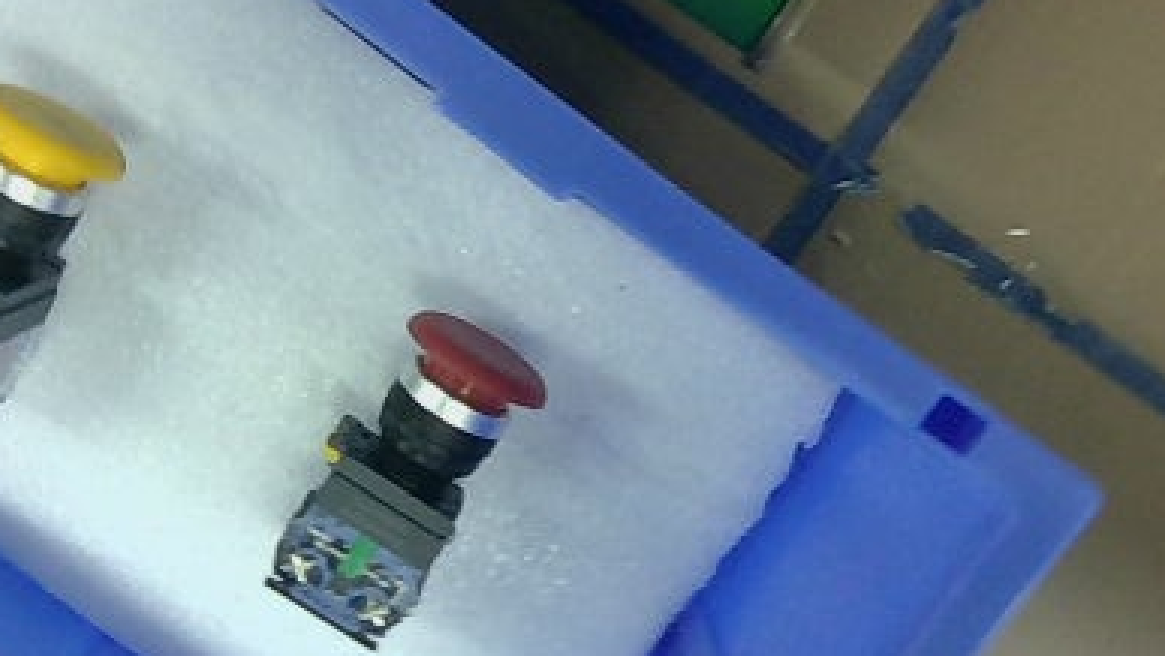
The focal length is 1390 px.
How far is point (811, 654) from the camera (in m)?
0.307
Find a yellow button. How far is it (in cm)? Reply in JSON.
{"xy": [49, 142], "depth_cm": 32.1}
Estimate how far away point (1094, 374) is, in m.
0.383
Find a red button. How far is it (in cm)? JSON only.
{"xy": [471, 362], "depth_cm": 33.8}
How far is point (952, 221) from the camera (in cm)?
37.9
